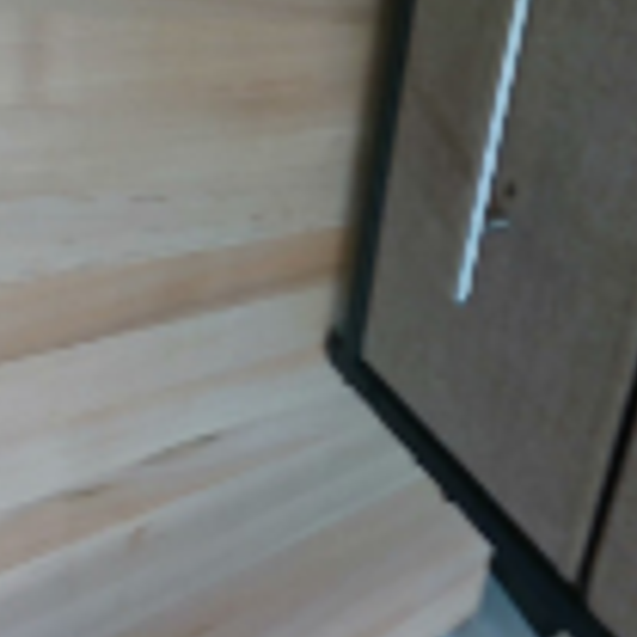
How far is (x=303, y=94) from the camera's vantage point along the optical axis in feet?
1.695

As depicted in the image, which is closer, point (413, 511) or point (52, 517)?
point (52, 517)

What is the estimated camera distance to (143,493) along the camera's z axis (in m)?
0.536

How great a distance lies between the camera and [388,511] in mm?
738

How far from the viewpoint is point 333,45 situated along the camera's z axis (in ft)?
1.708

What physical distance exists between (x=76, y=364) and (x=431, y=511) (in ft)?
1.435

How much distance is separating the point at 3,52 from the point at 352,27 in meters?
0.233

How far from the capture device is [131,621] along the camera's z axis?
0.567 meters

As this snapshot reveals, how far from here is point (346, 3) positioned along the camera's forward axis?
1.693 feet

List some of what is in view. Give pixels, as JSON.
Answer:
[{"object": "silver handle", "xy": [499, 137]}]

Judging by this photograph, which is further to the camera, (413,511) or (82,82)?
(413,511)

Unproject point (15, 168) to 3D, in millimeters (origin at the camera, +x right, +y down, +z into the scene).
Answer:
(-162, -60, 411)

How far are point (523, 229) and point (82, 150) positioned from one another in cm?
25.6

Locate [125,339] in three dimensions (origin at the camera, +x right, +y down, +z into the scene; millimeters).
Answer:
(-124, 10, 487)

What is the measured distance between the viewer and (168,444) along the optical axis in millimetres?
536

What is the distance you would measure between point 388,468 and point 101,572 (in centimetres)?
28.6

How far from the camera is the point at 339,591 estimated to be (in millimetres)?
728
